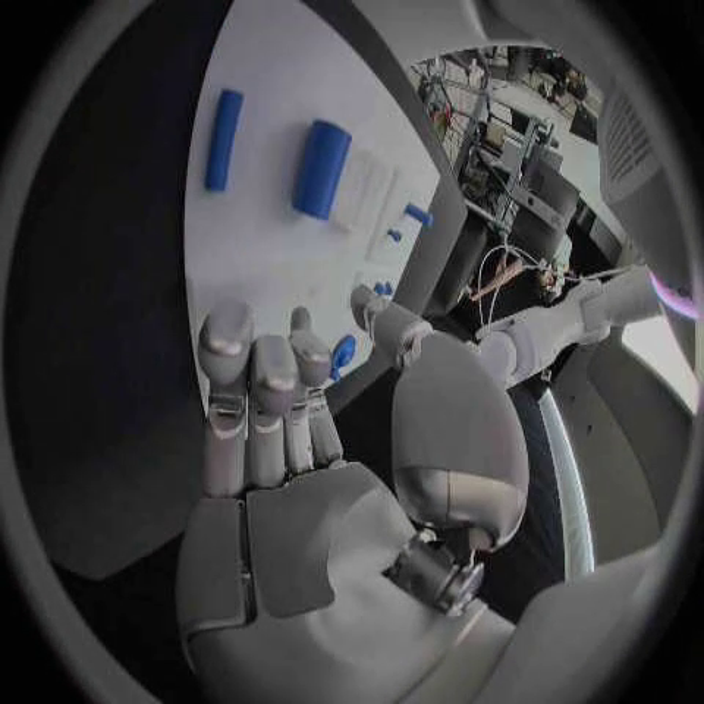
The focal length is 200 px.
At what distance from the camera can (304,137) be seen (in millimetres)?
117

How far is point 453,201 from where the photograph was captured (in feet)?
1.35

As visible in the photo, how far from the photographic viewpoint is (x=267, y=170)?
11.5cm

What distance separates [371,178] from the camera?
189 millimetres

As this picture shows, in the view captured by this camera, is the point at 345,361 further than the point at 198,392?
Yes

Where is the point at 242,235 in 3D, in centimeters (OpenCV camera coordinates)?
(-8.1, -7.2, 13.1)

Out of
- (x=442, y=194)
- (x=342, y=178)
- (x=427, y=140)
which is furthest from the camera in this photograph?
(x=442, y=194)

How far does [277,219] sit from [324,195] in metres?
0.04

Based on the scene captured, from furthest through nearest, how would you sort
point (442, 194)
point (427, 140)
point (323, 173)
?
point (442, 194), point (427, 140), point (323, 173)

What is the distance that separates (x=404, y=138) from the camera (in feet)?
0.60

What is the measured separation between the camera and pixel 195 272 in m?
0.12

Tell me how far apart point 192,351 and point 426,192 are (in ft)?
1.26

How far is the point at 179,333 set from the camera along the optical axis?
0.427ft

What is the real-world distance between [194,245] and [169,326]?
0.190ft

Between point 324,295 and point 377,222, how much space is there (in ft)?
0.35

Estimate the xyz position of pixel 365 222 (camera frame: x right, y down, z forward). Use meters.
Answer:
(0.024, -0.128, 0.224)

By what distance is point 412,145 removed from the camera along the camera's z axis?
0.20 metres

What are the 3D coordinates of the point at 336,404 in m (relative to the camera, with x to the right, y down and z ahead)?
(-0.027, 0.118, 0.537)

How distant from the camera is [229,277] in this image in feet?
0.46

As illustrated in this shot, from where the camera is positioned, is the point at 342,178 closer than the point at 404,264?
Yes

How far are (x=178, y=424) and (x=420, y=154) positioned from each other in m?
0.42

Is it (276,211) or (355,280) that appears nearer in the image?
(276,211)

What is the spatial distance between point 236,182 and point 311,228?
0.08m
